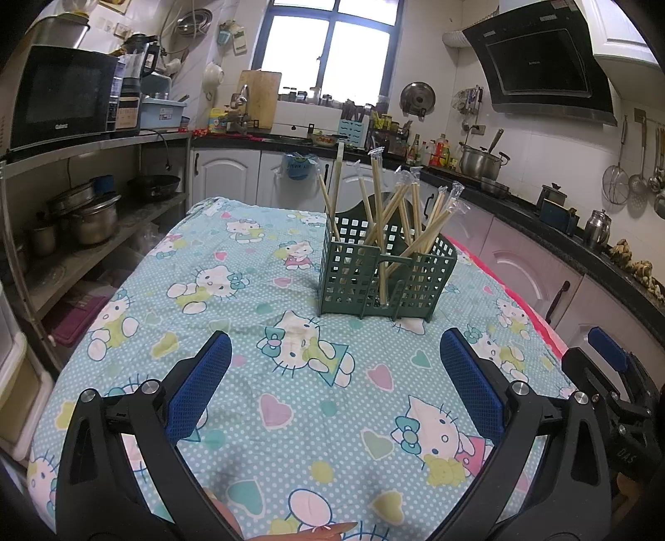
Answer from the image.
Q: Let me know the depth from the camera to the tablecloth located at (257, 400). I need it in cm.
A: roughly 20.5 cm
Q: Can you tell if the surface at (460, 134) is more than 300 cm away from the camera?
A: no
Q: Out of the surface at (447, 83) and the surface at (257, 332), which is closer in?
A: the surface at (257, 332)
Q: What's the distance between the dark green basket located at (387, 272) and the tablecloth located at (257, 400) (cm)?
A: roughly 21.6 cm
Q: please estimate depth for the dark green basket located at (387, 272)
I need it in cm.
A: roughly 32.5 cm
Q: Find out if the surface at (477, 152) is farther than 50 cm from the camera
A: yes
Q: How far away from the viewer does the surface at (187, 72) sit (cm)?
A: roughly 112.9 cm
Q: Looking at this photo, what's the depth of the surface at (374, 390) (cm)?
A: roughly 23.8 cm
